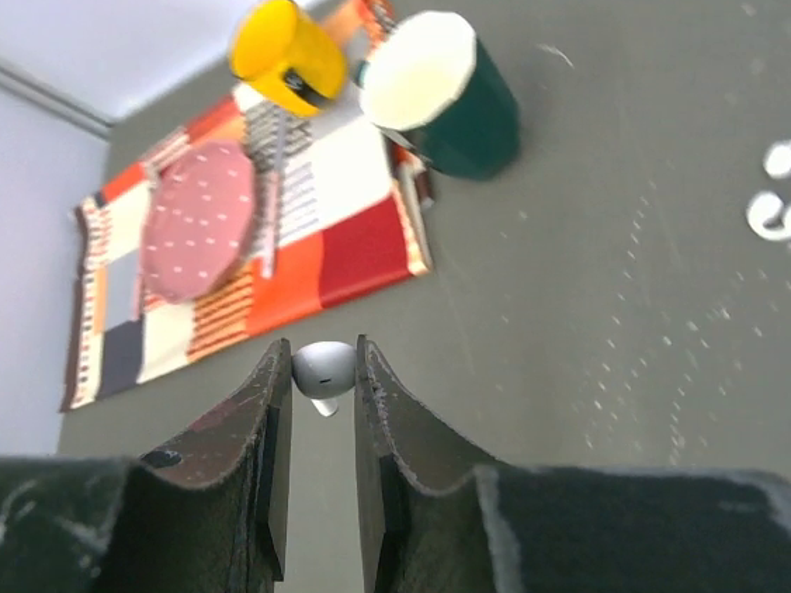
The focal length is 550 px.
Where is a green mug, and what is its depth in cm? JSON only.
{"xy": [436, 94], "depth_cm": 35.0}
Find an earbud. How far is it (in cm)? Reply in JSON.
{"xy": [321, 364], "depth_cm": 14.6}
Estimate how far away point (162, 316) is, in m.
0.641
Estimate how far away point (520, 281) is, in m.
0.390
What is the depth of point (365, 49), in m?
0.537
